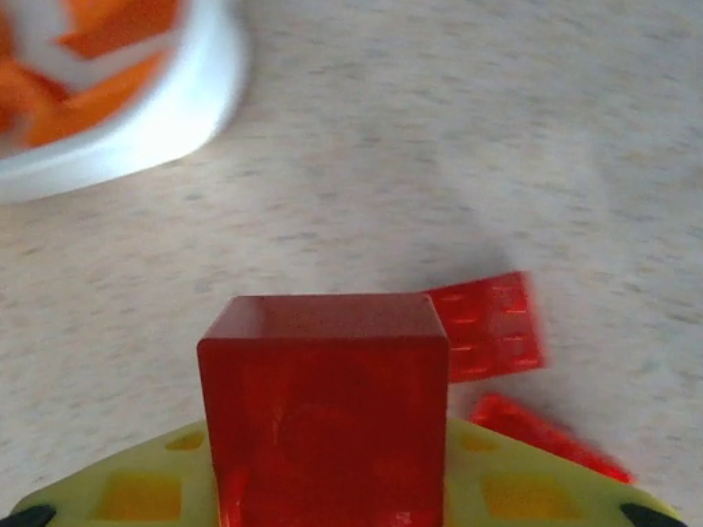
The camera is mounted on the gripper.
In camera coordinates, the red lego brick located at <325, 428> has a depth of 7 cm.
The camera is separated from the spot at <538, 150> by 20 cm.
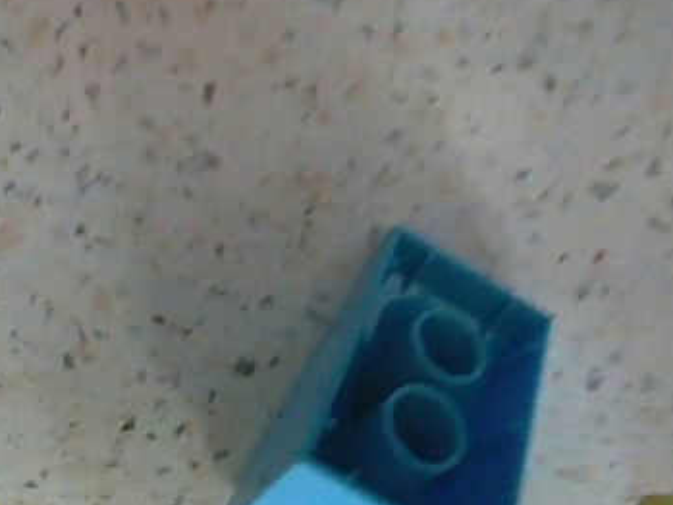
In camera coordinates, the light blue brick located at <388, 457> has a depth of 10 cm.
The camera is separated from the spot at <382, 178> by 13 cm.
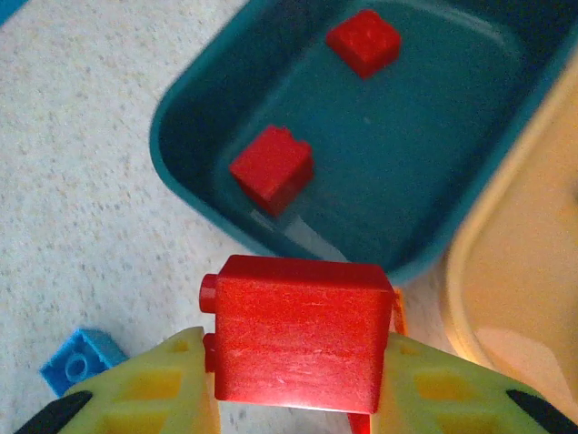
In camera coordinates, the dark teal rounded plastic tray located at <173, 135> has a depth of 20 cm.
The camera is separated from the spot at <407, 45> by 26 cm.
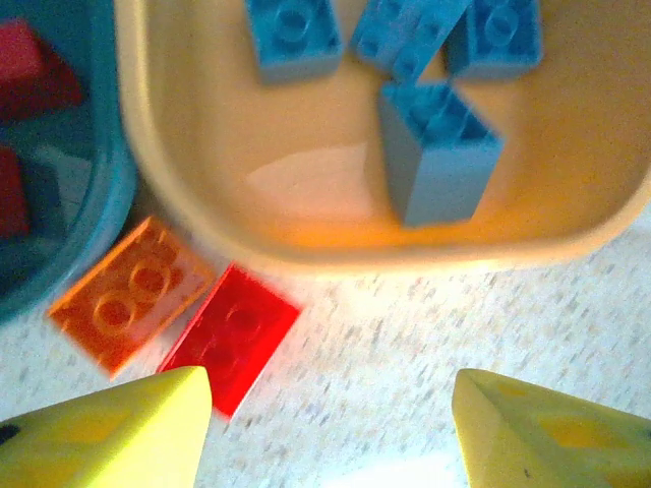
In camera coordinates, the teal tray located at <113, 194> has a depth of 10 cm.
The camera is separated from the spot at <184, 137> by 13 cm.
